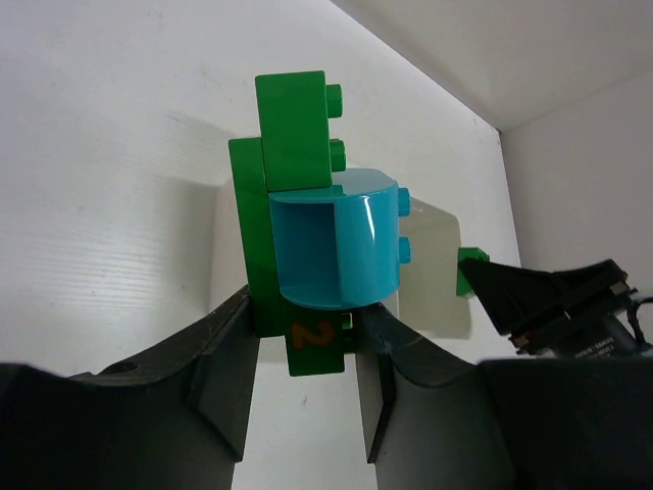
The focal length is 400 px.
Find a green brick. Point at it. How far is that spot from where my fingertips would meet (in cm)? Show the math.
Where the fingertips would meet: at (313, 294), depth ≈ 14.9 cm
Green brick: at (246, 152), depth ≈ 11.0 cm
Forward = object depth − fingertip depth = 11.0 − 14.9 = -3.9 cm
Right of the fingertips ≈ -1.7 cm
Down from the fingertips ≈ -4.3 cm
Straight-line distance = √(forward² + right² + down²) = √((-3.9)² + (-1.7)² + (-4.3)²) = 6.0 cm
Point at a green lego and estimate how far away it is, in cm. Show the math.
Position in the image: (298, 102)
Opposite edges: (297, 73), (308, 186)
Apparent size = √((308 − 297)² + (186 − 73)²) = 114 px
Real size ≈ 3.0 cm
Depth = focal length × real size ÷ apparent size = 400 × 3.0 ÷ 114 = 10.5 cm
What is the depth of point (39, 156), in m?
0.27
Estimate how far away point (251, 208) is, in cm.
11.6
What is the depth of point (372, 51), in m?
0.59
